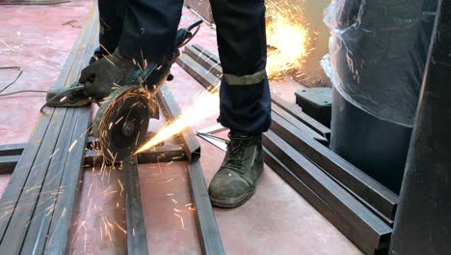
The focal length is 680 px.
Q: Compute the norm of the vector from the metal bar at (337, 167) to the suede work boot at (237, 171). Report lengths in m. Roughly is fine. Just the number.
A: 0.4
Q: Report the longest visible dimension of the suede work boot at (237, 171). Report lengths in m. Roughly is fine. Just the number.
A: 0.3
